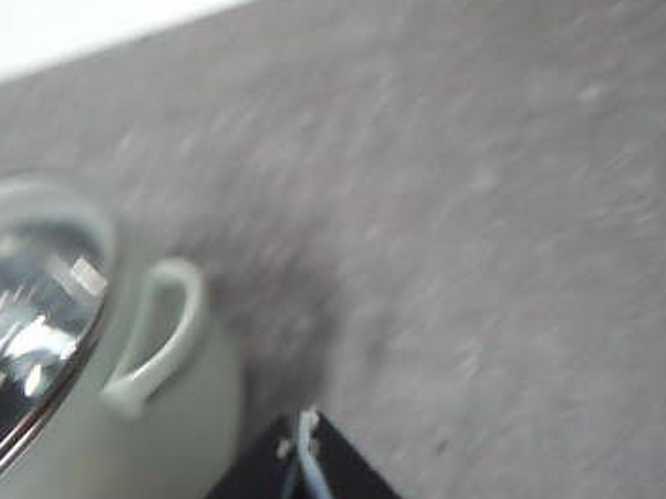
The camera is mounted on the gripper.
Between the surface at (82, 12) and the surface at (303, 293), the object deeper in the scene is the surface at (82, 12).
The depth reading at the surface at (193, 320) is 35.6 centimetres.
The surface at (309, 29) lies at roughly 75.0 centimetres from the camera.
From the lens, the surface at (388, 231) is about 52.5 centimetres away.
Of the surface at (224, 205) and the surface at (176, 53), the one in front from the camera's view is the surface at (224, 205).
